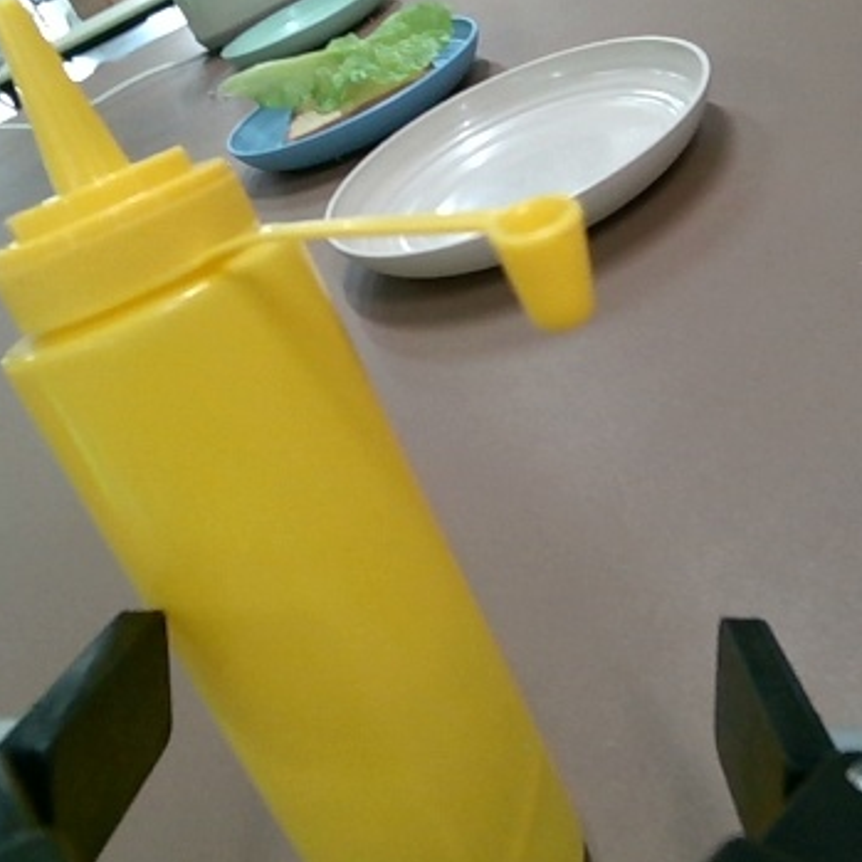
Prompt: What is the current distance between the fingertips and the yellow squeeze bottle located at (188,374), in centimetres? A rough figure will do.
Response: Around 7 cm to the yellow squeeze bottle located at (188,374).

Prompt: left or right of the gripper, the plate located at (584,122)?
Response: Easy: right.

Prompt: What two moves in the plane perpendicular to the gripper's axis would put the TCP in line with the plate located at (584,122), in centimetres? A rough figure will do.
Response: To line the gripper up with the plate located at (584,122) in its own frame, it should move 5 cm right and 11 cm up.

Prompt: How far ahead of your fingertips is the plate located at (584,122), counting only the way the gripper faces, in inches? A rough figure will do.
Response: 13 in along the approach axis.

